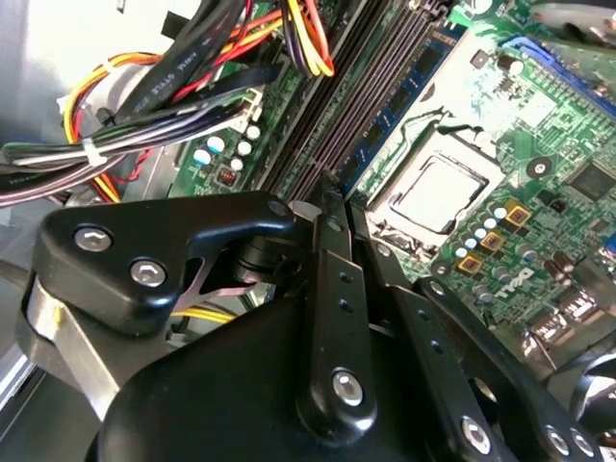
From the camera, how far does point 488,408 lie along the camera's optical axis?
93 mm

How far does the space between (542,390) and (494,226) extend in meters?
0.12

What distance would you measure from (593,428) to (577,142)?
0.13 metres

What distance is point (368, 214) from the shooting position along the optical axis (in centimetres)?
19.9

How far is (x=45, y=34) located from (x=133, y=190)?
0.263 ft

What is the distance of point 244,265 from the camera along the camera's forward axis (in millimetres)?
108

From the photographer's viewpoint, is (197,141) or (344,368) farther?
(197,141)

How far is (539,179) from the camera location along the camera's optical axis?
191 mm

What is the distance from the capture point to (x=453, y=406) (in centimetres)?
6.8

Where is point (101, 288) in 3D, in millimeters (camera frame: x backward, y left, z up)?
(-65, 35, -10)

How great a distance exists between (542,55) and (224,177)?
14.3 cm

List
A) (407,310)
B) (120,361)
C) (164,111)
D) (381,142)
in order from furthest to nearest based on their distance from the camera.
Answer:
(381,142) → (164,111) → (407,310) → (120,361)

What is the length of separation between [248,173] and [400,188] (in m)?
0.07

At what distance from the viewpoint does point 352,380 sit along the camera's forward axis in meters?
0.07

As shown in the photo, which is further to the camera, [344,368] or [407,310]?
[407,310]

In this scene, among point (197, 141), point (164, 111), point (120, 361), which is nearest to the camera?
point (120, 361)

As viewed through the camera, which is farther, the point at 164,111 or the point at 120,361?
the point at 164,111

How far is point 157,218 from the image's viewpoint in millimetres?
85

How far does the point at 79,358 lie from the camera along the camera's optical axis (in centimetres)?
6.8

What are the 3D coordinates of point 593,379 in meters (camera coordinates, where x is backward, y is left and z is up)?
(-0.184, -0.140, -0.073)

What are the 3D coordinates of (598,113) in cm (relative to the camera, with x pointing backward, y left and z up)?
(-17.2, -13.3, 5.3)

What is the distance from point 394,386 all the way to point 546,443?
3.2cm

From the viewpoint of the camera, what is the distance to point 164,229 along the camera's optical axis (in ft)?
0.27
